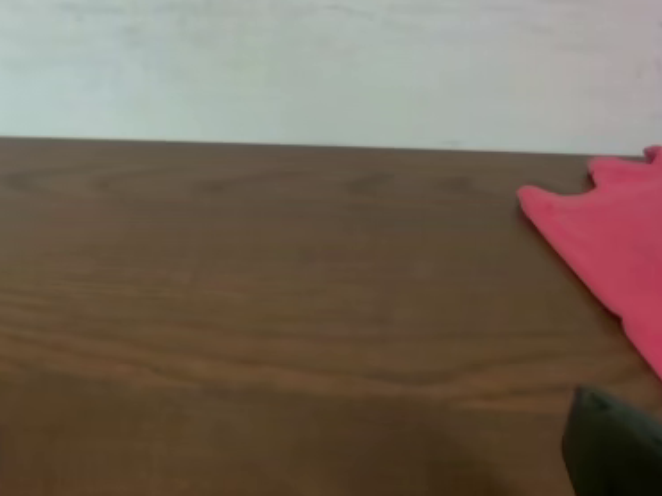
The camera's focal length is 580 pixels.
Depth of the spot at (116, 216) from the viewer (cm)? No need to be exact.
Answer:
47 cm
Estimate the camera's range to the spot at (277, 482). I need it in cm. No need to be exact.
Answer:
28 cm
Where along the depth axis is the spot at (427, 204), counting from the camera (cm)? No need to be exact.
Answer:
51 cm
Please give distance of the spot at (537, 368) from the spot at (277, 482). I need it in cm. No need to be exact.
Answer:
17 cm
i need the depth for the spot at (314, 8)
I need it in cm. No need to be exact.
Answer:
53 cm
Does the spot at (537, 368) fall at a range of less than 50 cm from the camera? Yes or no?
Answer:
yes
